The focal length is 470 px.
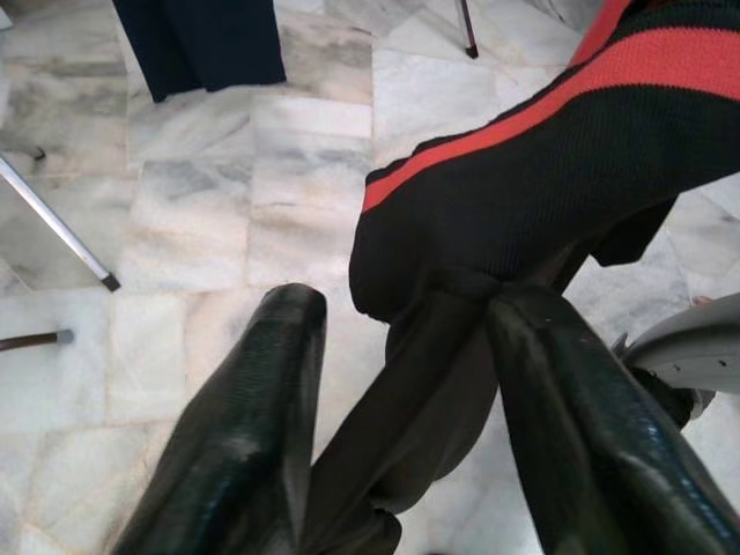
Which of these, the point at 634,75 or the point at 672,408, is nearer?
the point at 634,75

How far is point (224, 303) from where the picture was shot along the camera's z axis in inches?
36.75

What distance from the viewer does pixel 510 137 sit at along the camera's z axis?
4.40 inches

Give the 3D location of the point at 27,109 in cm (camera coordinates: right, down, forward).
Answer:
(-88.8, -42.5, 118.8)

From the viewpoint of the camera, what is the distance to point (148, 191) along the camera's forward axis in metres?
1.06

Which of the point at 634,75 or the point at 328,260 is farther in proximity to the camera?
the point at 328,260

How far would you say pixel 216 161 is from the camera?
109.8cm

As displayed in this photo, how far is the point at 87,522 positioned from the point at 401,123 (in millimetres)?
1035

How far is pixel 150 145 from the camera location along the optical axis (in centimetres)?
112.2

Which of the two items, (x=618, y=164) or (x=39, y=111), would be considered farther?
(x=39, y=111)

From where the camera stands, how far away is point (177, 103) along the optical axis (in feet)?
3.88

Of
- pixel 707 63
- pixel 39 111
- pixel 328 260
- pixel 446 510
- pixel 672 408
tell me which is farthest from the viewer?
pixel 39 111

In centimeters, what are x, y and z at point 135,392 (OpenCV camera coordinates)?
(-43.9, 21.4, 85.5)

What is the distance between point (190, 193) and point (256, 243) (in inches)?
8.28

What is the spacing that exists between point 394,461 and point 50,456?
91.0 cm

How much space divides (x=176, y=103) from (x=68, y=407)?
76.0 cm

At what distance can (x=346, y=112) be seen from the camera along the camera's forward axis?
3.859 feet

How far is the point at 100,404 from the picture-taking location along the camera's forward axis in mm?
846

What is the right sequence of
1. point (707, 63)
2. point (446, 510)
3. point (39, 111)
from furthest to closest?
point (39, 111), point (446, 510), point (707, 63)

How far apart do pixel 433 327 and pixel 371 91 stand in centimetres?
120.5

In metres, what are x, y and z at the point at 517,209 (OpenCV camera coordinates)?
(0.032, -0.015, 0.104)

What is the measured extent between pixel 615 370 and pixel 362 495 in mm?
103

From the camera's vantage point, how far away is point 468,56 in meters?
1.30
